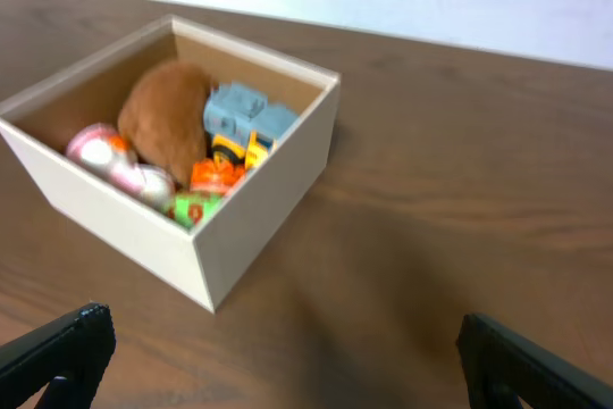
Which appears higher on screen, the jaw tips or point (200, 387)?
the jaw tips

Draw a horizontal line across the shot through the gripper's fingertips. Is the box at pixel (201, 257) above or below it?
above

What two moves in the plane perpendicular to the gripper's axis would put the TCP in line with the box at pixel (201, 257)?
left by 0.048 meters, then down by 0.048 meters

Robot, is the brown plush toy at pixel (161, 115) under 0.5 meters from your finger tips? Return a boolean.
true

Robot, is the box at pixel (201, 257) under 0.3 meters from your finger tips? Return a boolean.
true

